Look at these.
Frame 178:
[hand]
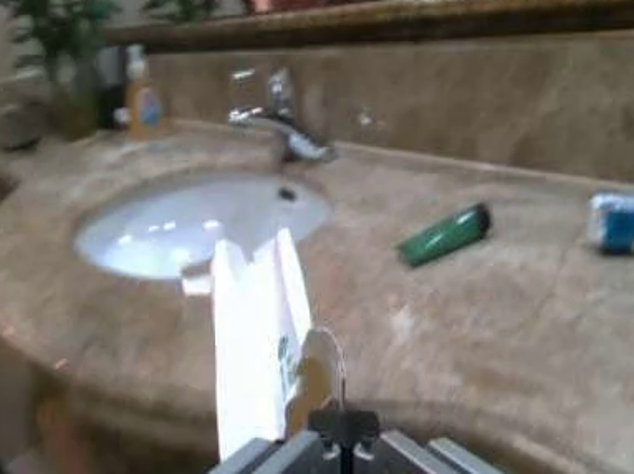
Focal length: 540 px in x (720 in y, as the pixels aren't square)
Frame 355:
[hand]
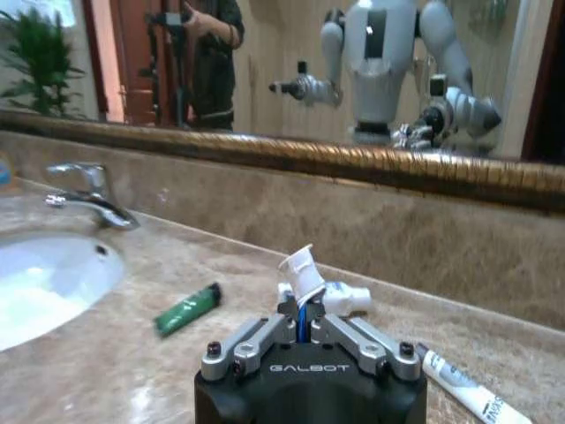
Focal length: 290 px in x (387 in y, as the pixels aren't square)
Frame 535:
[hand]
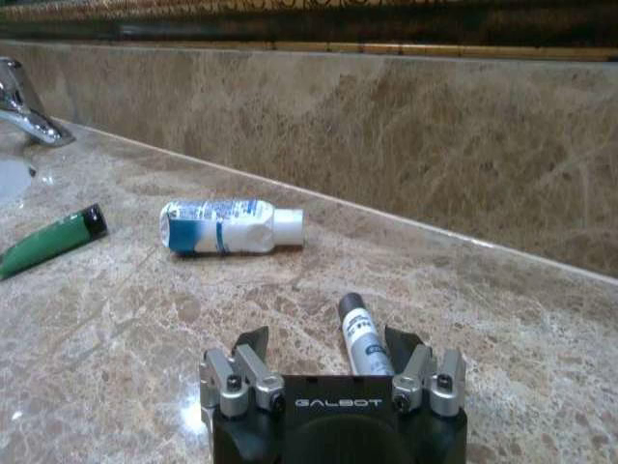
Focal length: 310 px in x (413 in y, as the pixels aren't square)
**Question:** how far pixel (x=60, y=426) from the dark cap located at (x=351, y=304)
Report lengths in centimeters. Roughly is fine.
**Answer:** 20 centimetres

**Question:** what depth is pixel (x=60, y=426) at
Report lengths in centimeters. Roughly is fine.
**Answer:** 20 centimetres

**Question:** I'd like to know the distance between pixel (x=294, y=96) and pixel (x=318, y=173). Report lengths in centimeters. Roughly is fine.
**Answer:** 7 centimetres

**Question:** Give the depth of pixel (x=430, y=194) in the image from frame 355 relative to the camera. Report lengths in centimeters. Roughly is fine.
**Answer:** 45 centimetres

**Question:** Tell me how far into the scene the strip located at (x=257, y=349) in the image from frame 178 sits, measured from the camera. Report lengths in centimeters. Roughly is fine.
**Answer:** 27 centimetres

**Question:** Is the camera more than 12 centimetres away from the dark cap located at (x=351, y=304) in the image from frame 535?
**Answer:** yep

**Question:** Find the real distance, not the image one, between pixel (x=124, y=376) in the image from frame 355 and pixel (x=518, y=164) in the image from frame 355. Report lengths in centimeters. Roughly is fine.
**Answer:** 55 centimetres

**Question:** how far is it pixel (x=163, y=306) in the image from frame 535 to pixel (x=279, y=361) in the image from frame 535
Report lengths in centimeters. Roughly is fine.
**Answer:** 12 centimetres

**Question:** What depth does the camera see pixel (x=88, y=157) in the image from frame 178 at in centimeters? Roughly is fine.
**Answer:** 120 centimetres

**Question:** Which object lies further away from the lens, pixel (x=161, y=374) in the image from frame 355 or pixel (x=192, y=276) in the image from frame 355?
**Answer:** pixel (x=192, y=276) in the image from frame 355

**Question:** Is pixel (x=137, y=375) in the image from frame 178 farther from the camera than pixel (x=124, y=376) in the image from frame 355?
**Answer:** yep

